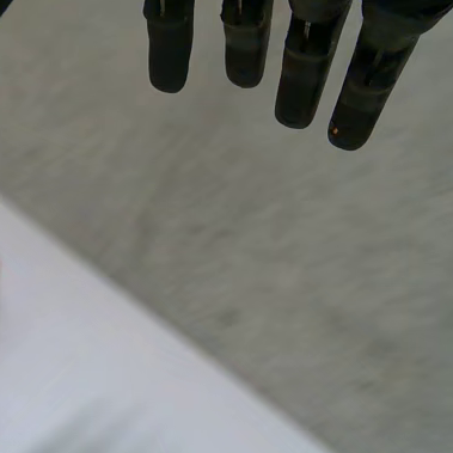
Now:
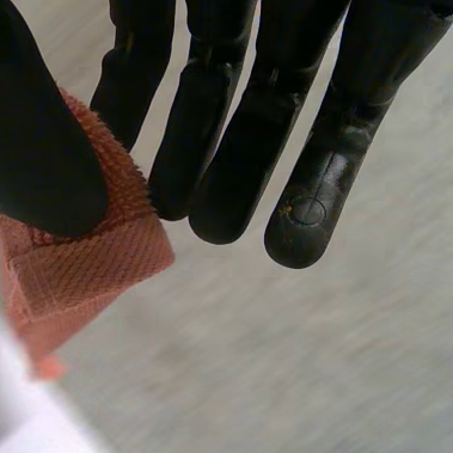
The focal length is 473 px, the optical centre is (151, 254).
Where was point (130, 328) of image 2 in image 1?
[331, 332]
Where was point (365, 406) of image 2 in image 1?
out of view
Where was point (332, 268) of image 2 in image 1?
out of view
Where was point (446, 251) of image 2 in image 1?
out of view
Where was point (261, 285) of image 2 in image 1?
out of view
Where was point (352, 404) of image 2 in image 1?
out of view
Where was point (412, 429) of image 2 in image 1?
out of view
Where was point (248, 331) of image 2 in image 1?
out of view
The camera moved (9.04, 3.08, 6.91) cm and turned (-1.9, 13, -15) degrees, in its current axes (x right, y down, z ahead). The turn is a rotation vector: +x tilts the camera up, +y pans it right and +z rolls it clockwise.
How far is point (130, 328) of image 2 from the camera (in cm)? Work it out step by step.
Same point in image 1: (331, 332)
Lens distortion: small
Without the rotation = (331, 332) rotated by (1.9, -13, 15) degrees = (194, 340)
Disparity in x = 194 - 130 = 64 px
Pixels from centre = 194 - 151 = 43 px
Depth = (focal length × move right - pixels from centre × move ahead) / disparity = (473 × 9.04 - 43 × 6.91) / 64 = (4275.92 - 297.13) / 64 = 3978.79 / 64 = 62.2 cm
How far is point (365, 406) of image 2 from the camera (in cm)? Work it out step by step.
Same point in image 1: out of view, so can't triangulate
Depth by eye ≈ 57.3 cm
